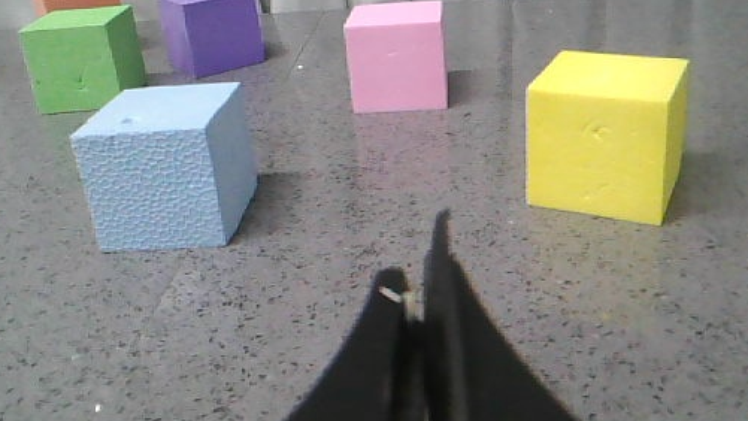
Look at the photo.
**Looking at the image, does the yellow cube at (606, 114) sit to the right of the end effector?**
yes

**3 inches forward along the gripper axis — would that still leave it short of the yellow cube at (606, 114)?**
yes

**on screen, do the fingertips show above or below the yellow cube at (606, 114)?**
below

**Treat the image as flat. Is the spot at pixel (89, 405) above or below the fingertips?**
below

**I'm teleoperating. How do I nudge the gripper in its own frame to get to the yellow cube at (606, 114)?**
right: 3.2 inches, then down: 1.5 inches, then forward: 8.0 inches

